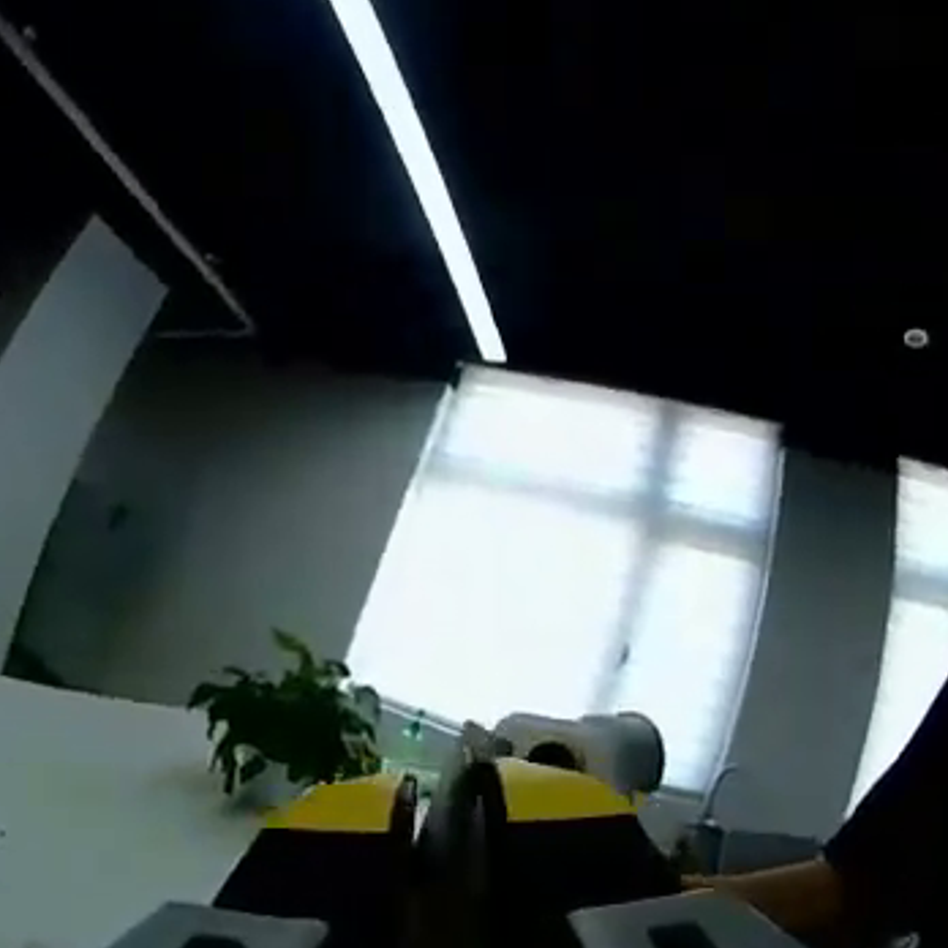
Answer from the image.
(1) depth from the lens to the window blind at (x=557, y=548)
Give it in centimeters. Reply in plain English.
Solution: Somewhere near 264.9 cm.
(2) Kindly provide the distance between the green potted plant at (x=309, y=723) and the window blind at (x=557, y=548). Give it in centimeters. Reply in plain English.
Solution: That's roughly 184.9 cm.
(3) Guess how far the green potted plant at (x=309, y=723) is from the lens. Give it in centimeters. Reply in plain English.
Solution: 100.0 cm or so.
